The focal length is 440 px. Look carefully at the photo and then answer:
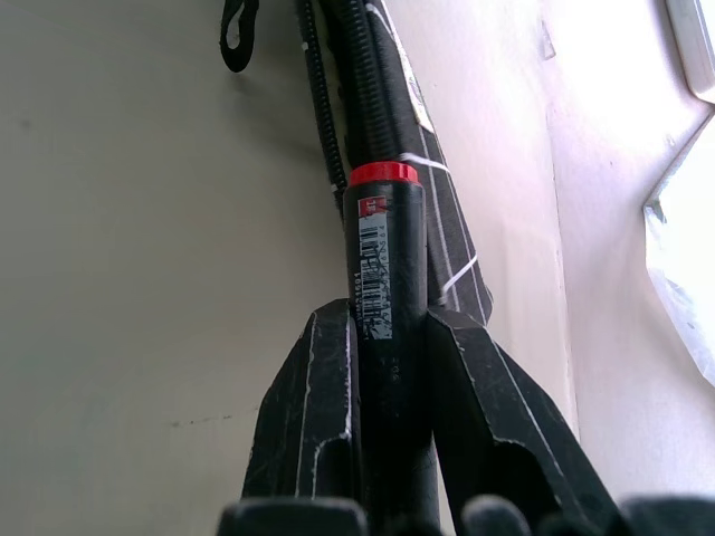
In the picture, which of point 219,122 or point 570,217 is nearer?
point 219,122

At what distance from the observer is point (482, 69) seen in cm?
27.0

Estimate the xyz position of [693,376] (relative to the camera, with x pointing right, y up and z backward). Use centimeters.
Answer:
(26.2, -8.4, -33.5)

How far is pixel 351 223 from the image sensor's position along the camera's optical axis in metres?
0.095

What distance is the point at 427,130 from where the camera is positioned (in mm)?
135

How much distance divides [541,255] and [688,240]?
15.4 centimetres

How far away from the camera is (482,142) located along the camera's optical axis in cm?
25.4

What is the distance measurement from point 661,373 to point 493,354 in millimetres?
315

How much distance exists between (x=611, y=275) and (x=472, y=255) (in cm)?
20.9

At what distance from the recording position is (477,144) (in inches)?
9.91

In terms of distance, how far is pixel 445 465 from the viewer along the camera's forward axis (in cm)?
7.5

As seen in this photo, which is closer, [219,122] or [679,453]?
[219,122]

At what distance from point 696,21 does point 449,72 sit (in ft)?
1.106

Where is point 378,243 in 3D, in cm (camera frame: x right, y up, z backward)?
(0.5, 0.5, -9.0)

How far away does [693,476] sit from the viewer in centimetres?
30.3

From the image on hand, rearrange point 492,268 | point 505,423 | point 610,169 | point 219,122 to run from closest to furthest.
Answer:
point 505,423, point 219,122, point 492,268, point 610,169

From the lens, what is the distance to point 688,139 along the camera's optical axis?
0.416 meters

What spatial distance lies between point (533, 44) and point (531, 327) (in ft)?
0.683

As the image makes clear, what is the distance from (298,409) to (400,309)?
3.3 centimetres

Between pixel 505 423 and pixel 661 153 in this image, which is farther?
pixel 661 153

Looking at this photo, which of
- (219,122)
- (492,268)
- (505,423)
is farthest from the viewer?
(492,268)

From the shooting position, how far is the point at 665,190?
33.7 centimetres

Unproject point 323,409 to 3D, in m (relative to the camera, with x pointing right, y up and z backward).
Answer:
(-0.004, -0.020, -0.061)
